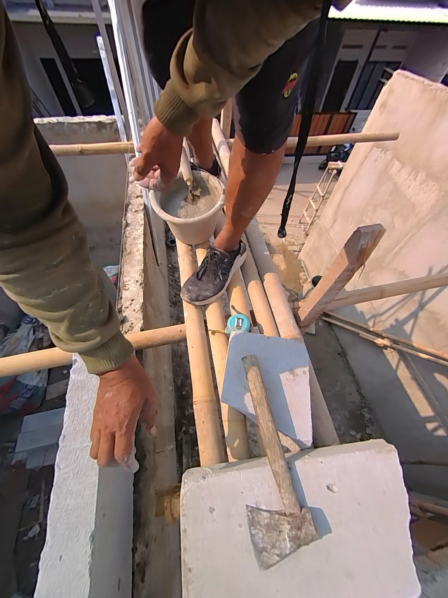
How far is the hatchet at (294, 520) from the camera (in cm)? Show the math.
Edges: (243, 358), (306, 546)
Actual size ~ 38.3 cm
Apparent size = sqrt((306 - 243)**2 + (546 - 358)**2) = 198 px
Focal length ~ 220 px
Distance from the camera = focal length * actual size / apparent size = 220 * 38.3 / 198 = 42.6 cm
